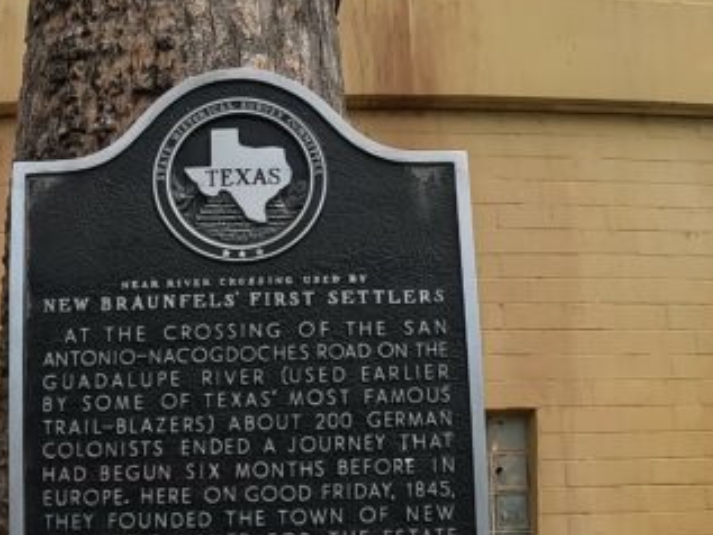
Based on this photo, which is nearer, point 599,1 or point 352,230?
point 352,230

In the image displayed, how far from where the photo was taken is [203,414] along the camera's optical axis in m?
2.63

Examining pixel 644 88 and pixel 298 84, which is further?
pixel 644 88

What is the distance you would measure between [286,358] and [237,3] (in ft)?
3.66

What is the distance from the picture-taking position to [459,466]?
265 cm

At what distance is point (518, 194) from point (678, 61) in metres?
1.13

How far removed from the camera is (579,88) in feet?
24.9

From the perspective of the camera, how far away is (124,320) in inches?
106

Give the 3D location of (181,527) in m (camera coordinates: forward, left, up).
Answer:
(2.57, 0.33, -0.48)

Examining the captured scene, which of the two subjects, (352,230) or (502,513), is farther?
(502,513)

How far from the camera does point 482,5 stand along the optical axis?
7.63 m

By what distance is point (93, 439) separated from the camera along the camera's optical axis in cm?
262

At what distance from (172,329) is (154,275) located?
12 centimetres

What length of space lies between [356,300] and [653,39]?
17.8 ft

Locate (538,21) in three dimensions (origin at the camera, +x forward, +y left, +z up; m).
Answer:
(7.66, -0.93, 1.27)

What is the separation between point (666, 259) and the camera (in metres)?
7.59

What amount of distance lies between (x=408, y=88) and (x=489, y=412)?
1.72 meters

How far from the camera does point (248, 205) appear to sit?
2755 millimetres

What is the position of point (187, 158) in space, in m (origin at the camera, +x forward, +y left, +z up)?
(2.78, 0.34, 0.21)

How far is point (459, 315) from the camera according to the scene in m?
2.75

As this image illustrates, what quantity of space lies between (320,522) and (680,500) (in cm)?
507
